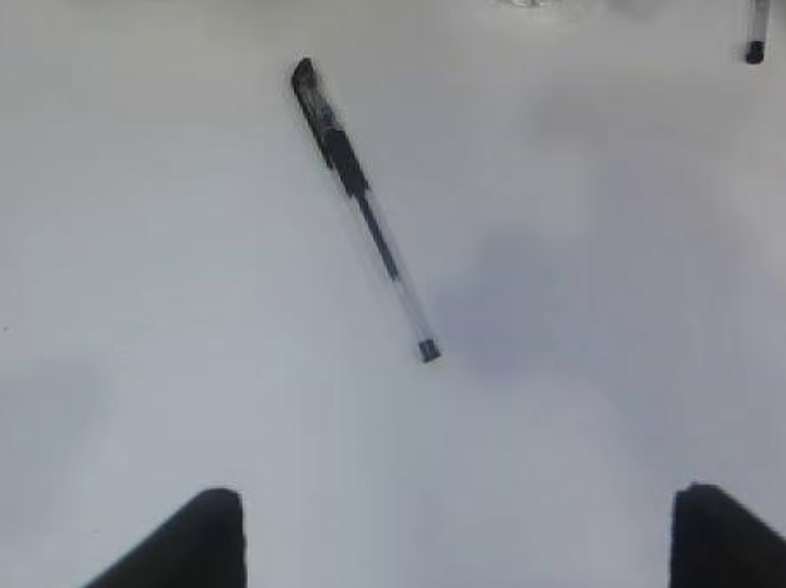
> Euclidean distance, fingertips → the pen at x=334, y=145?
Around 11.4 inches, I'd say.
